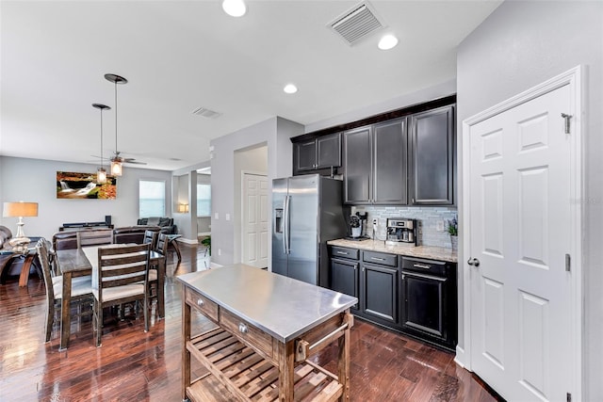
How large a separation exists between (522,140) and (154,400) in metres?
3.11

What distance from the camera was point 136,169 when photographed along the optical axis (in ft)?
30.4

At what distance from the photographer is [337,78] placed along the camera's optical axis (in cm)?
283

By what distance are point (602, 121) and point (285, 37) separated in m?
2.09

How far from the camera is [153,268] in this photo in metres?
3.62

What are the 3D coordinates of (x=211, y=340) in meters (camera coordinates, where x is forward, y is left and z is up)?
(1.80, 0.65, -1.01)

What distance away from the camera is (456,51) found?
2287 millimetres

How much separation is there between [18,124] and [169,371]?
17.0 ft

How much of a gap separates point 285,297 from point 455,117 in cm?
244

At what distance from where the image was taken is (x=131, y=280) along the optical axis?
2658 mm

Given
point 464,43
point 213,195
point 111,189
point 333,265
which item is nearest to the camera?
point 464,43

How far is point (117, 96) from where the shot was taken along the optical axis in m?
3.23

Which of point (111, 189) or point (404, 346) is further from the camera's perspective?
point (111, 189)

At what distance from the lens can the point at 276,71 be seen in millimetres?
2660

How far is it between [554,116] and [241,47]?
7.65 feet

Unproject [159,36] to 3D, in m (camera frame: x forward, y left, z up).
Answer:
(2.08, 1.18, 1.37)

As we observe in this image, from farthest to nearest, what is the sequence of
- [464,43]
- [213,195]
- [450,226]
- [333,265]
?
[213,195]
[333,265]
[450,226]
[464,43]

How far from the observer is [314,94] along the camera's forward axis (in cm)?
324

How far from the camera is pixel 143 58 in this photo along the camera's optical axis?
2.39m

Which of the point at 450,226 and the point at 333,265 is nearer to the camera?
the point at 450,226

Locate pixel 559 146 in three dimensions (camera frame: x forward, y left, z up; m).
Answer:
(1.42, -1.47, 0.31)

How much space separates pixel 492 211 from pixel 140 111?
454 centimetres

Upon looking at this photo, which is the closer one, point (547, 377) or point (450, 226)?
point (547, 377)
